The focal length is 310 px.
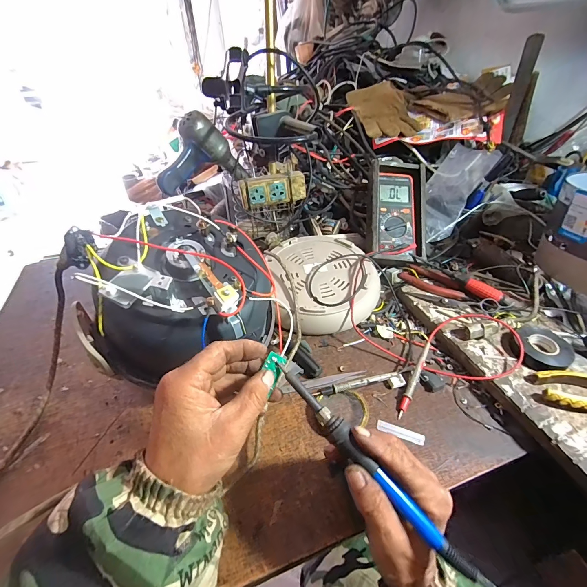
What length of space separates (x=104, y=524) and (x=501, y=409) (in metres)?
0.45

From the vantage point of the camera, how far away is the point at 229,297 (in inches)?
11.48

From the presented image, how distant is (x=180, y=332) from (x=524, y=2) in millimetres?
1112

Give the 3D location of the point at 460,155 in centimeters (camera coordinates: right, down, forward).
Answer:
(36.9, -30.4, 66.0)

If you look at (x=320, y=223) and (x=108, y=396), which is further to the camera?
(x=320, y=223)

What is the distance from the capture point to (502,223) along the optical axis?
0.65m

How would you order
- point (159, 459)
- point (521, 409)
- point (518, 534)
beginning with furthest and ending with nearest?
point (518, 534)
point (521, 409)
point (159, 459)

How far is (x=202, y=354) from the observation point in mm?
256

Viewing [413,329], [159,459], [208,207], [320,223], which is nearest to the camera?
[159,459]

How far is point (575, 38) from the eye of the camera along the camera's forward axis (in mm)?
699

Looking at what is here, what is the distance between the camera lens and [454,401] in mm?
415

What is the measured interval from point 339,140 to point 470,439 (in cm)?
68.5

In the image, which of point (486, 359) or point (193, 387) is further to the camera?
point (486, 359)

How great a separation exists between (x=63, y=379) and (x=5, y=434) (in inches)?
3.02

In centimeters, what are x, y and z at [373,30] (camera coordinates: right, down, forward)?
(25.6, -83.6, 95.6)

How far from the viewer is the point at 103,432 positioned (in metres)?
0.38

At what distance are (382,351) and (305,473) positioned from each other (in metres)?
0.21

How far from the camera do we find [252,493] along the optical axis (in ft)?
1.08

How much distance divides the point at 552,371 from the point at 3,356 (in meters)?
0.75

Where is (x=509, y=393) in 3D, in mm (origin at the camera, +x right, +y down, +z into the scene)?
(280, 129, 390)

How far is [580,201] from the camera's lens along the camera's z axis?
1.401 ft

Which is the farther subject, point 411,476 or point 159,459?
point 411,476

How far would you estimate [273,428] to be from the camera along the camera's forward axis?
384 mm
